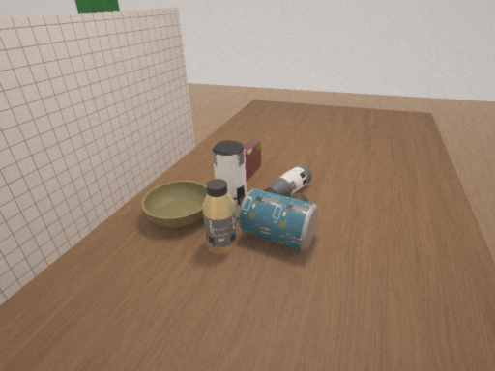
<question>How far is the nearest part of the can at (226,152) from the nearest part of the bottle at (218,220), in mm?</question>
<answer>38</answer>
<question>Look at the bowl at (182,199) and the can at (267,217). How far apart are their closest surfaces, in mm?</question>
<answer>69</answer>
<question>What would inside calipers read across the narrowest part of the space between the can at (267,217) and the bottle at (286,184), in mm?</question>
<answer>29</answer>
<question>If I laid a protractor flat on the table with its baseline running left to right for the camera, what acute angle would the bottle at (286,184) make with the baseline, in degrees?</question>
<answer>47</answer>
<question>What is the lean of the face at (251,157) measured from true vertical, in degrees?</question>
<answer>0</answer>
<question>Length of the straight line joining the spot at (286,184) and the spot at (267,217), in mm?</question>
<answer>139</answer>
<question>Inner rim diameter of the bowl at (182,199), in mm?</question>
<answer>115</answer>
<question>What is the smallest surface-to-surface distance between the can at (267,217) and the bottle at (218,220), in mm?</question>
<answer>6</answer>
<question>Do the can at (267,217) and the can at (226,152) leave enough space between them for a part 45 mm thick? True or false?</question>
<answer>False</answer>
